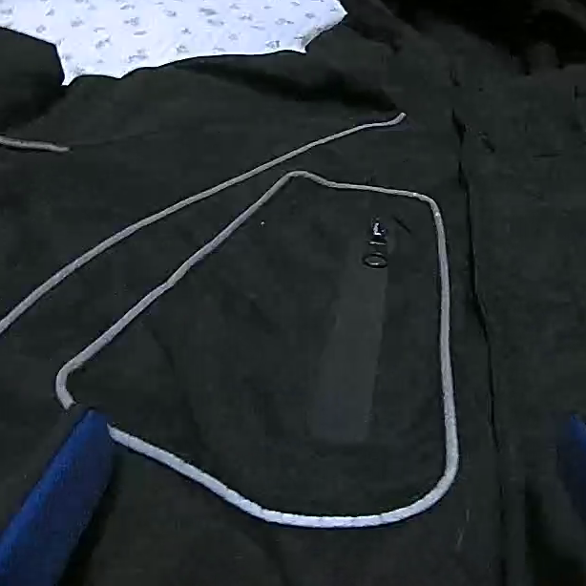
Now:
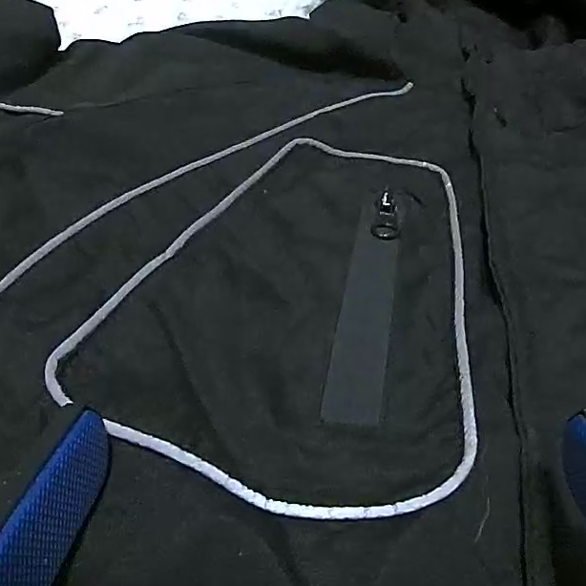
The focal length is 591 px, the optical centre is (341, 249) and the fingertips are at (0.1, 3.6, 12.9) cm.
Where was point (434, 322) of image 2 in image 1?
[420, 345]
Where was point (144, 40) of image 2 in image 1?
[144, 75]
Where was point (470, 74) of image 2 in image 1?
[461, 103]
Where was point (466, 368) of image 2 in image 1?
[449, 388]
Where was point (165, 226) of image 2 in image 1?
[166, 257]
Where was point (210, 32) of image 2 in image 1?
[208, 67]
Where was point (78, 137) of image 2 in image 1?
[82, 173]
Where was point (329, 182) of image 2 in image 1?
[322, 213]
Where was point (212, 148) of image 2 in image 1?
[211, 182]
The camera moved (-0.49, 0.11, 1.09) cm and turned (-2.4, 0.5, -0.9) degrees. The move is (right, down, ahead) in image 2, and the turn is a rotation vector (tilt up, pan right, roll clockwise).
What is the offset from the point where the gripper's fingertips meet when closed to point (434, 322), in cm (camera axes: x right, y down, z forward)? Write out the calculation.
Same point in image 1: (420, 345)
Lens distortion: small
Without the rotation = (420, 345) rotated by (2.4, -0.5, 0.9) degrees = (413, 321)
Disparity in x = 413 − 434 = -21 px
Pixels from centre = 413 − 341 = 72 px
Depth = (focal length × move right − pixels from centre × move ahead) / disparity = (591 × (-0.49) − 72 × 1.09) / (-21) = (-289.59 − 78.48) / (-21) = -368.07 / (-21) = 17.5 cm
Right of the camera = (x − centre x) × depth / focal length = (434 − 341) × 17.5 / 591 = 2.8 cm
Down from the camera = (y − centre y) × depth / focal length = (322 − 249) × 17.5 / 591 = 2.2 cm
Offset = (right, down, depth) − fingertips = (2.8, 2.2, 17.5) − (0.1, 3.6, 12.9) = (2.7, -1.4, 4.6) cm
Between the fingers? no
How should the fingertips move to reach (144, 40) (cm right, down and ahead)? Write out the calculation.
Same point in image 1: (144, 75)
Lens distortion: too large to triangulate
Estimated depth ≈ 29.9 cm
Right of the camera ≈ -10.9 cm
Down from the camera ≈ -11.6 cm
Offset = (right, down, depth) − fingertips = (-10.9, -11.6, 29.9) − (0.1, 3.6, 12.9) = (-11.0, -15.2, 17.0) cm
Between the fingers? no
